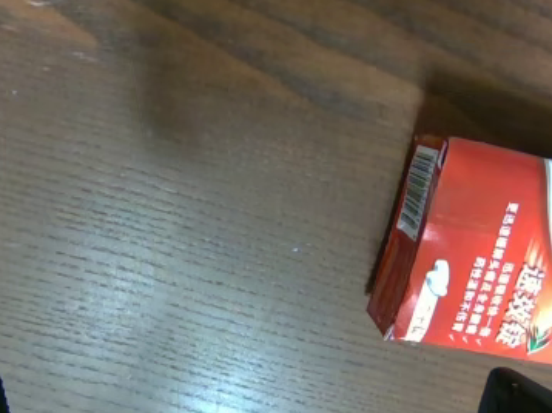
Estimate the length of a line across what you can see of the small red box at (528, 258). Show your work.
True size: about 6.7 cm
Endpoints: (507, 357), (549, 161)
Size in pixels = sqrt((549 - 507)^2 + (357 - 161)^2) = 200 px
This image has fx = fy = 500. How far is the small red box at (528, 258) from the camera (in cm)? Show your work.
Distance = focal length * true size / size in pixels = 500 * 6.7 / 200 = 16.8 cm
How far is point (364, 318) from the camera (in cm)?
20.4
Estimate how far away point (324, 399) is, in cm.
21.4
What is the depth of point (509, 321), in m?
0.17
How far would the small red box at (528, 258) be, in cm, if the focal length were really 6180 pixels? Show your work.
Distance = focal length * true size / size in pixels = 6180 * 6.7 / 200 = 207.0 cm
